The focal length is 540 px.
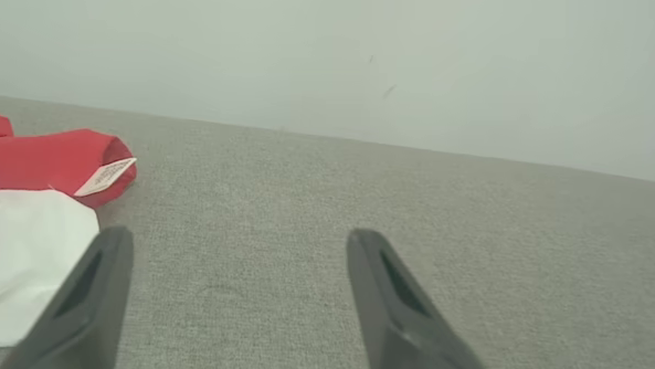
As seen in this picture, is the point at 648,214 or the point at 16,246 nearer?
the point at 16,246

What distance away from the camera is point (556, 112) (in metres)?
0.743

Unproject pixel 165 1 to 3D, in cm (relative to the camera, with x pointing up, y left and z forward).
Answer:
(20.6, 18.1, 58.4)

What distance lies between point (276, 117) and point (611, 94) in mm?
421

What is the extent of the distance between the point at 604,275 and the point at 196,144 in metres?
0.292

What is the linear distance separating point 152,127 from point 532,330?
30.1 centimetres

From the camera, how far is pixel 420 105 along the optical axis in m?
0.702

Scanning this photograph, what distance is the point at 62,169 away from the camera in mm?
268

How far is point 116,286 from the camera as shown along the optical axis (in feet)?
0.289

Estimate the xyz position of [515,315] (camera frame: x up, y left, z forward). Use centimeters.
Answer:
(-7.2, -10.0, 30.8)

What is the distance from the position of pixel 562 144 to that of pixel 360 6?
1.099 ft

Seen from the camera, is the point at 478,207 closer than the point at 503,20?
Yes

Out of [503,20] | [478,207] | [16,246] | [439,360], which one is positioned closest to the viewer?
[439,360]

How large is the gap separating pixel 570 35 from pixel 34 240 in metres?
0.660

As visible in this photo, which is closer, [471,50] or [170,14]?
[170,14]

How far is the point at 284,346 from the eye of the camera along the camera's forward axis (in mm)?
242

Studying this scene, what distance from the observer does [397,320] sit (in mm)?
85

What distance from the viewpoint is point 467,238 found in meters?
0.366

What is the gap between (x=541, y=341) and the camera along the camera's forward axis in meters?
0.294

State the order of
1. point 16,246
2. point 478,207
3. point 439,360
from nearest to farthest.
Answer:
point 439,360, point 16,246, point 478,207

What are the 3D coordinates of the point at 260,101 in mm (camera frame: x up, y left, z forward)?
(103, 85, 658)

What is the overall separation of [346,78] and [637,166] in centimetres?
43.0

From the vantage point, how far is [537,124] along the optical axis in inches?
29.35
